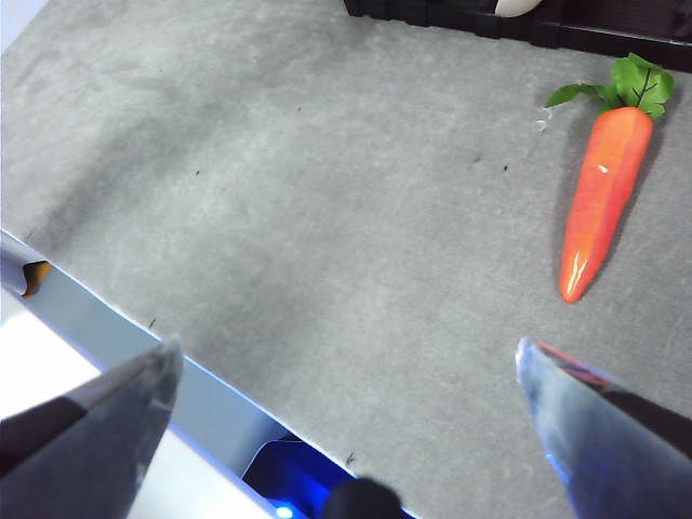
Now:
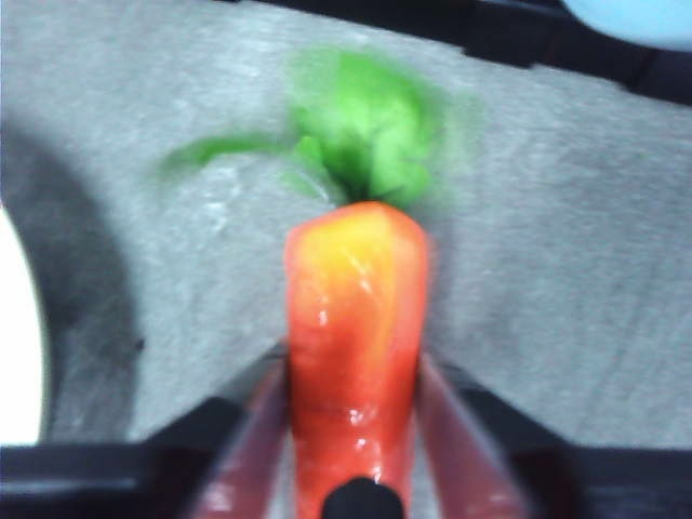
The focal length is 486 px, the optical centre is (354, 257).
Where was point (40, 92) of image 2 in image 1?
[469, 81]
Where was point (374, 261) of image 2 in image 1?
[618, 118]
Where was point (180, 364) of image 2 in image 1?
[521, 175]
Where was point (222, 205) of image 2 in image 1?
[544, 121]
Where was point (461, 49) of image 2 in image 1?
[662, 65]
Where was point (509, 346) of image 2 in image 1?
[672, 175]
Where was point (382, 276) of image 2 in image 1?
[621, 123]
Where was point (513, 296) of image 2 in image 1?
[676, 158]
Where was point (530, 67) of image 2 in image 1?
out of view
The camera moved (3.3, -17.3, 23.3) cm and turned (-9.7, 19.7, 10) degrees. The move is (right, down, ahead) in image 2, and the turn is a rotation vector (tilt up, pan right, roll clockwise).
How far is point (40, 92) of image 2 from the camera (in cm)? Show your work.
Match in image 1: (469, 81)
Lens distortion: small
With the camera's turn undone = (469, 81) rotated by (9.7, -19.7, -10) degrees = (260, -21)
Shift in x = 260 - 40 = 220 px
Pixels from centre = 260 - 354 = -94 px
Depth = (focal length * move right - pixels from centre * move ahead) / shift = (486 * 3.3 - (-94) * 23.3) / 220 = (1603.8 - (-2190.2)) / 220 = 3794 / 220 = 17.2 cm
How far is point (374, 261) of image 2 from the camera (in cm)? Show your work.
Match in image 1: (618, 118)
Lens distortion: small
With the camera's turn undone = (618, 118) rotated by (9.7, -19.7, -10) degrees = (407, 15)
Shift in y = 15 - 261 = -246 px
Pixels from centre = 15 - 257 = -242 px
Depth = (focal length * move down - pixels from centre * move ahead) / shift = (486 * (-17.3) - (-242) * 23.3) / (-246) = (-8407.8 - (-5638.6)) / (-246) = -2769.2 / (-246) = 11.3 cm
